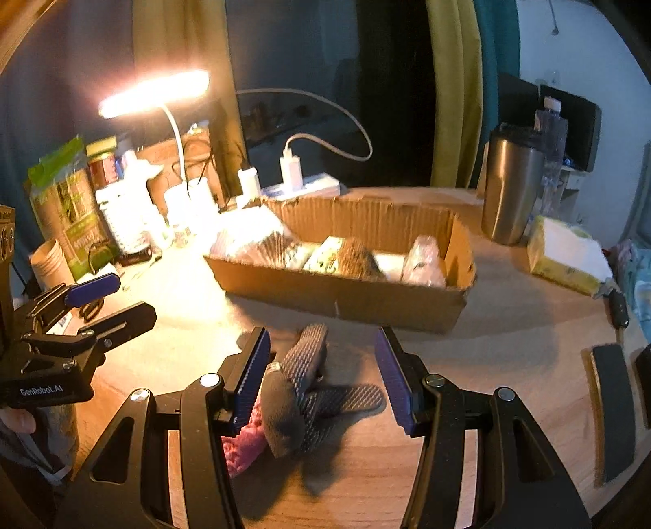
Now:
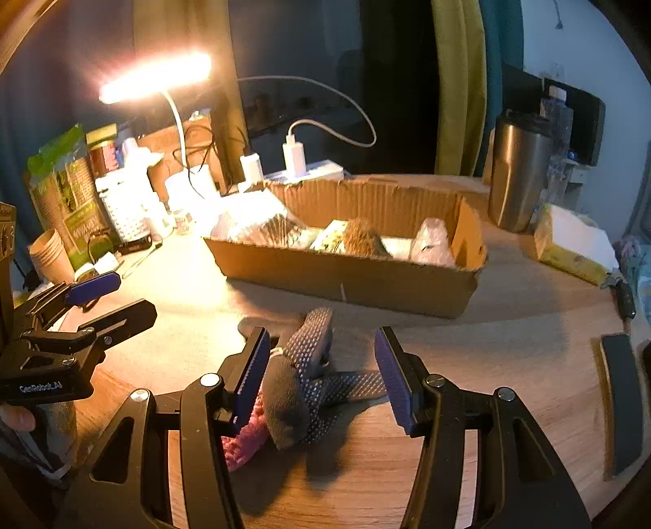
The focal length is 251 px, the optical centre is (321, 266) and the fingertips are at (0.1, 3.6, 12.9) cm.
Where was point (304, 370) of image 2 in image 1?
[300, 385]
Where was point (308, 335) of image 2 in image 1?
[303, 351]
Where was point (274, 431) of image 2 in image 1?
[272, 440]
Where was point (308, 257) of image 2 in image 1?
[303, 277]
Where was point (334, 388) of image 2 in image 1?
[328, 400]
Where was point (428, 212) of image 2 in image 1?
[421, 230]
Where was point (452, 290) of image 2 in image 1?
[442, 307]
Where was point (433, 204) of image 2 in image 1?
[425, 221]
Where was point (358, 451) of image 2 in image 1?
[351, 459]
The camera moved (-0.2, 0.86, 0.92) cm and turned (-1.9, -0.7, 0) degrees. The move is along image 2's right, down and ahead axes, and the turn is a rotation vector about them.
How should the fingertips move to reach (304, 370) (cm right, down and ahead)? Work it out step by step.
In image 1: (300, 385)
Lens distortion: small
Corrected for the turn = (300, 385) rotated by (1.9, 0.7, 0) degrees = (303, 375)
Parallax in y = 375 - 370 = 5 px, too small to triangulate
Depth: about 15.3 cm
Right of the camera: about -1.1 cm
Down from the camera: about 6.8 cm
Offset = (right, down, depth) - fingertips = (-1.1, 6.8, 15.3) - (0.1, 3.6, 12.9) = (-1.2, 3.2, 2.4) cm
Would the fingertips close on that exact spot? no
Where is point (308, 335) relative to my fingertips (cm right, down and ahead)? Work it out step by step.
In image 1: (303, 351)
Lens distortion: small
Corrected for the turn = (303, 351) rotated by (1.9, 0.7, 0) degrees = (306, 342)
Parallax in y = 342 - 335 = 7 px, too small to triangulate
Depth: about 17.4 cm
Right of the camera: about -1.0 cm
Down from the camera: about 4.9 cm
Offset = (right, down, depth) - fingertips = (-1.0, 4.9, 17.4) - (0.1, 3.6, 12.9) = (-1.1, 1.3, 4.5) cm
Would the fingertips close on that exact spot? no
